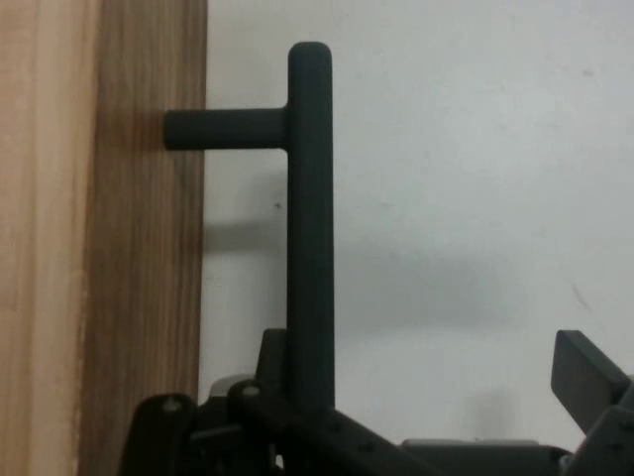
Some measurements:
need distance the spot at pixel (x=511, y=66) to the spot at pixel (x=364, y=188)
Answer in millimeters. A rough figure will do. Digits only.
85
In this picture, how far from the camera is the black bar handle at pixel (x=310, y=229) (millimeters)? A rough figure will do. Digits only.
151
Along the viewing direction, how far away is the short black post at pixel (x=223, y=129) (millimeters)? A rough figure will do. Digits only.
173
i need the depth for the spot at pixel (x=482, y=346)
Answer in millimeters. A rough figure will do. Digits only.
250
